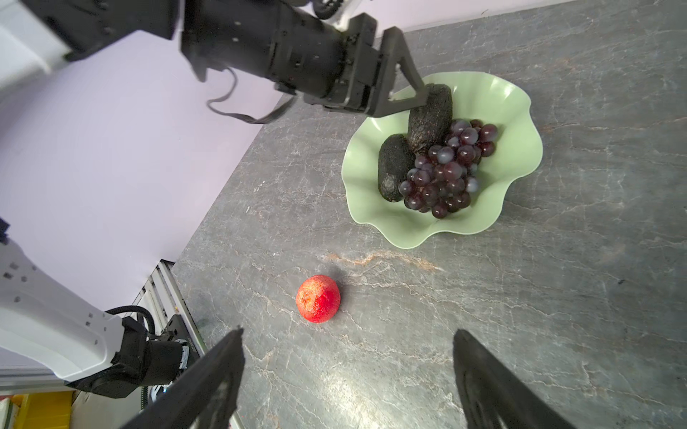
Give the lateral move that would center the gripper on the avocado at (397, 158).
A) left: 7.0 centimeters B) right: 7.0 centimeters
B)
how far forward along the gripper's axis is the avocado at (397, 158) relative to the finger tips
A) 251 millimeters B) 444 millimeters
A)
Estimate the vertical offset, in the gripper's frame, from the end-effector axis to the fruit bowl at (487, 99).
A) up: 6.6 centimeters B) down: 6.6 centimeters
A)
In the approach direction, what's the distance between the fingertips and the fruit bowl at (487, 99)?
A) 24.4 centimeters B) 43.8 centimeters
A)
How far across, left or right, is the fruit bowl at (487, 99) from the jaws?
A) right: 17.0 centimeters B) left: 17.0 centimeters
A)
